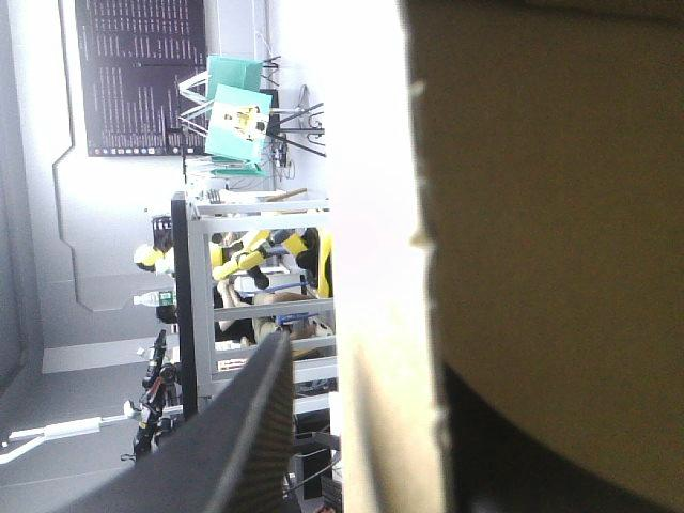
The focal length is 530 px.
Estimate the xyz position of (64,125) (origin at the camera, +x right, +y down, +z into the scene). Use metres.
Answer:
(-2.940, -1.129, 5.748)

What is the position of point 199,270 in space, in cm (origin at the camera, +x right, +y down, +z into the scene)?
(-48.3, 14.2, 184.7)

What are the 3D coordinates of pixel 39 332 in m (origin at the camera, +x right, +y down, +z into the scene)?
(-3.381, 1.165, 6.047)

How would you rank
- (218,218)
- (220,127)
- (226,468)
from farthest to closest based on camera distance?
(220,127)
(218,218)
(226,468)

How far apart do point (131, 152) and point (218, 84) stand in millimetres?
2875

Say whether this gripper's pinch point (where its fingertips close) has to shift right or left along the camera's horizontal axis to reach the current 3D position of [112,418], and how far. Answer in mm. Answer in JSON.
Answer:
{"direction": "left", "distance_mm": 927}

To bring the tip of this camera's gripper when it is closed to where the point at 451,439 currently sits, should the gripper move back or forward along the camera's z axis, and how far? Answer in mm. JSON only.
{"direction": "back", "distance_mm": 45}

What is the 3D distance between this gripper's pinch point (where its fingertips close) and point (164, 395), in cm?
199.2

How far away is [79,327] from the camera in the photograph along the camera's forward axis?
6159 millimetres

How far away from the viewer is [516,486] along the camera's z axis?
62 millimetres

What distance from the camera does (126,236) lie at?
6065mm

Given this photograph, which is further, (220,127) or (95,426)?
(220,127)

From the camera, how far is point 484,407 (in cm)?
8.4

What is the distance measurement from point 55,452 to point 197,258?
3.628 m

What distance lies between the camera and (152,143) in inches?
233.92

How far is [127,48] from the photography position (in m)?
5.729

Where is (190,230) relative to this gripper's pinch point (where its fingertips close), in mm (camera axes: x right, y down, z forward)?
(-509, -31, 1707)

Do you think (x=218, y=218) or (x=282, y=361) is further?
(x=218, y=218)

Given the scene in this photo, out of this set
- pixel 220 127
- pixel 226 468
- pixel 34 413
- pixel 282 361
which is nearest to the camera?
pixel 226 468

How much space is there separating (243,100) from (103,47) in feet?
10.153

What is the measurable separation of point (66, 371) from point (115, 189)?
7.014ft

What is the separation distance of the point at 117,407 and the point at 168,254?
2646 mm

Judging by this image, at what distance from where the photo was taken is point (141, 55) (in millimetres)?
5766

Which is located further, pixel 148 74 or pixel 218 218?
pixel 148 74

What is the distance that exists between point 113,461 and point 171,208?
334.7 centimetres

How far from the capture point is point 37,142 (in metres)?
5.732

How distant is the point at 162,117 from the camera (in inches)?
232.59
